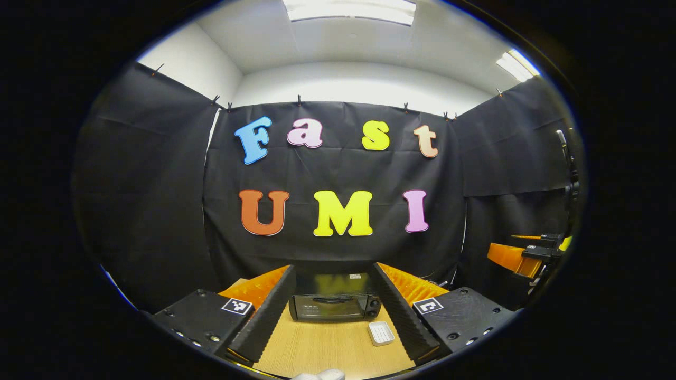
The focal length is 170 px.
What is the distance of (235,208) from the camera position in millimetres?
840

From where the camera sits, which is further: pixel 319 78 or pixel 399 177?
pixel 319 78

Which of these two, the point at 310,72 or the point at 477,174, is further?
the point at 310,72

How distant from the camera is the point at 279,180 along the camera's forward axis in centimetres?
90.5

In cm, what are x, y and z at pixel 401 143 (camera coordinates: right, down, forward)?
(42.9, -37.7, 101.4)

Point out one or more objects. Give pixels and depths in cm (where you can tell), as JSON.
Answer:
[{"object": "wooden table", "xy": [316, 349]}, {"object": "black electric oven", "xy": [329, 304], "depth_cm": 46.5}, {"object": "small white rectangular dish", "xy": [381, 332]}]

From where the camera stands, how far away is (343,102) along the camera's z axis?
100.0 cm

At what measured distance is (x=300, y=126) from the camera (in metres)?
0.948

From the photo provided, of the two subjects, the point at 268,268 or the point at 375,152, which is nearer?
the point at 268,268

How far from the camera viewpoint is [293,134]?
930 mm

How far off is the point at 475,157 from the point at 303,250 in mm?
1285

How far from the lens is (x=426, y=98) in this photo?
1139mm

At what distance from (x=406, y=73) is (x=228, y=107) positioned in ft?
5.332

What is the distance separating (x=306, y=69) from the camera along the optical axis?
1.173m

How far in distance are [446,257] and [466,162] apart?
0.768 metres

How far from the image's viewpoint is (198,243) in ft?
2.241

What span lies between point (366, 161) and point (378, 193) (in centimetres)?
23.0

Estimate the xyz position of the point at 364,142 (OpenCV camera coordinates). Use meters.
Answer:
(0.175, -0.359, 0.986)
